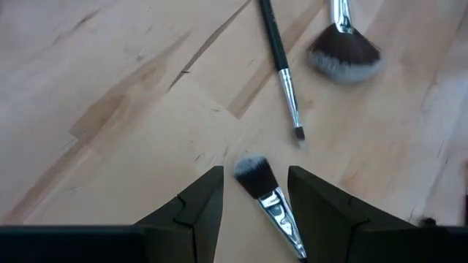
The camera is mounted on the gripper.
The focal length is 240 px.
Scanning the image from left to right, would you reach the brush located at (344, 55) before or after the gripper?
Answer:
after
To put a marker next to the brush located at (344, 55) on the side nearest the handle located at (273, 35), should it go on the right or left of the brush located at (344, 55) in the photo?
Answer:
left
